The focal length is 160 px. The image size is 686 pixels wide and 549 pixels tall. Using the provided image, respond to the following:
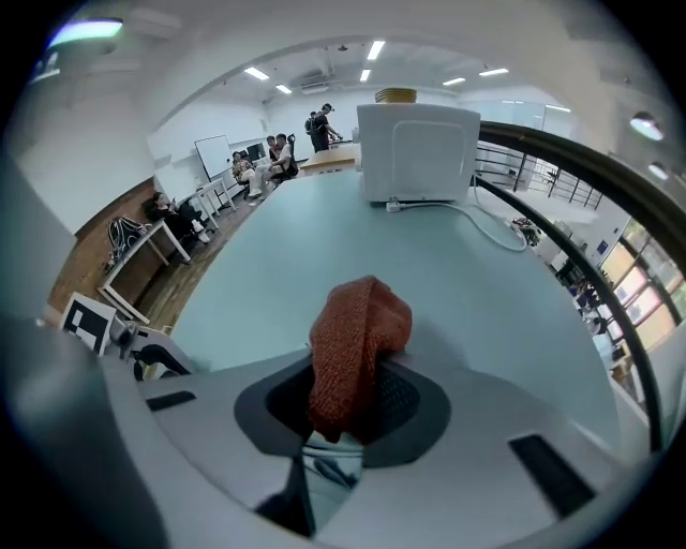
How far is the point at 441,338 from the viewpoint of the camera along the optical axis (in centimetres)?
18.2

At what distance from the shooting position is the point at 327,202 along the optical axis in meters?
0.52

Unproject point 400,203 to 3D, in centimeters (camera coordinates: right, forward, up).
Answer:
(15.2, 42.6, 18.8)

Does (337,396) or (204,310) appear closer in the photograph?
(337,396)

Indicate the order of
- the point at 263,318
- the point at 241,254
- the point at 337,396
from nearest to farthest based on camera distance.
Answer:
the point at 337,396, the point at 263,318, the point at 241,254

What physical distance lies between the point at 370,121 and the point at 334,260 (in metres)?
0.32

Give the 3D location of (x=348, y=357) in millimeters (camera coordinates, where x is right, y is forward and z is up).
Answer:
(1, 75, -44)

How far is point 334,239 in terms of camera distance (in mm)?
359

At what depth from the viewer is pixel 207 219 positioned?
2735 millimetres

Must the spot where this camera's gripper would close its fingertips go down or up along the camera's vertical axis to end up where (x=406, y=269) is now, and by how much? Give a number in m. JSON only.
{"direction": "up", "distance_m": 0.054}

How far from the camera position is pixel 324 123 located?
10.124 ft

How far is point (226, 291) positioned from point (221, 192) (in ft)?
14.46

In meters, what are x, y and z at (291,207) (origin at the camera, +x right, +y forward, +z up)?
(-0.195, 0.535, 0.220)

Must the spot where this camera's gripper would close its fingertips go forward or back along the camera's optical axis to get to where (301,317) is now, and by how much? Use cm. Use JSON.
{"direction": "forward", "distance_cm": 12.5}

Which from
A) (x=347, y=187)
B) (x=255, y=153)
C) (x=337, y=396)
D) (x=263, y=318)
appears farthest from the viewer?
(x=255, y=153)

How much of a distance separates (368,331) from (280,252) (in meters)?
0.32

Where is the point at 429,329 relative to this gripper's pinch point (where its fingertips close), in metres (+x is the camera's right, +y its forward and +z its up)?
(0.116, 0.086, -0.026)

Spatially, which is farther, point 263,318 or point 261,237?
point 261,237

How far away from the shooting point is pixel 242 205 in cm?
336.4

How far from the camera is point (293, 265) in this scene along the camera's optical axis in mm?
317

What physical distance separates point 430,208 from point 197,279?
2554 millimetres

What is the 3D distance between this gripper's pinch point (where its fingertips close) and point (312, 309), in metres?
0.14

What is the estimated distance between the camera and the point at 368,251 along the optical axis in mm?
317

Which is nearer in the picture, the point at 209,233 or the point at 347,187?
the point at 347,187

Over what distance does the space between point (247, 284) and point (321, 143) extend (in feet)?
14.33

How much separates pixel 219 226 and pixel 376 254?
3.66 m

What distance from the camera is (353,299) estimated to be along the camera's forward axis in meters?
0.10
